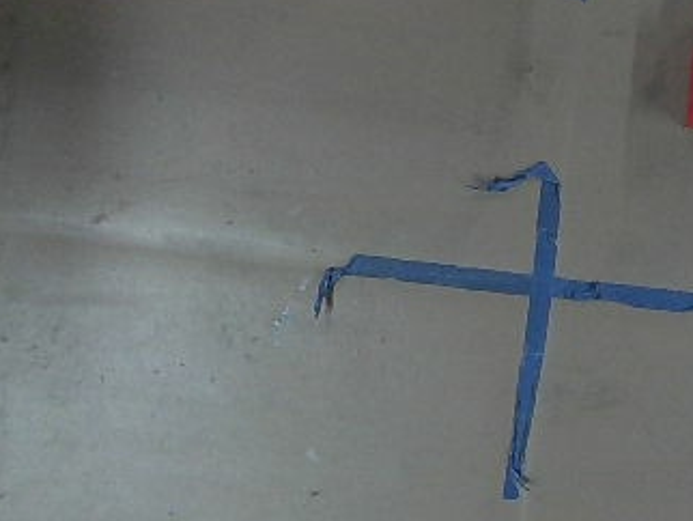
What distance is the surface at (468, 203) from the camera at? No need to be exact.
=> Roughly 46 centimetres.
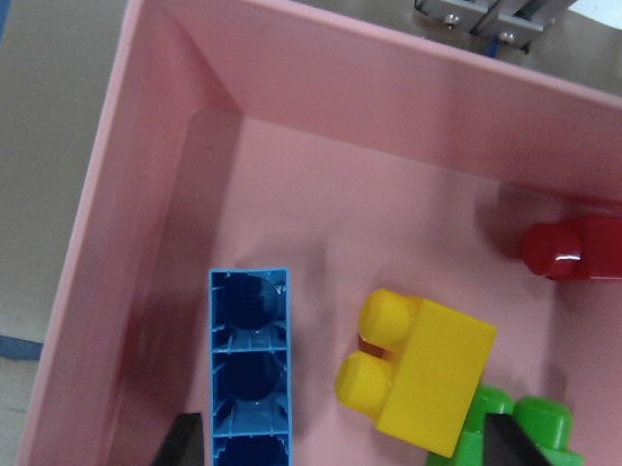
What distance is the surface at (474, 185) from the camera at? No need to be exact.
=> Roughly 28 centimetres.
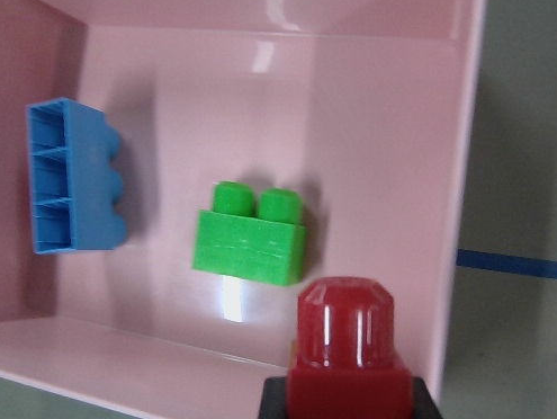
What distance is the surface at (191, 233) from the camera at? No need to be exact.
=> Roughly 37 centimetres.
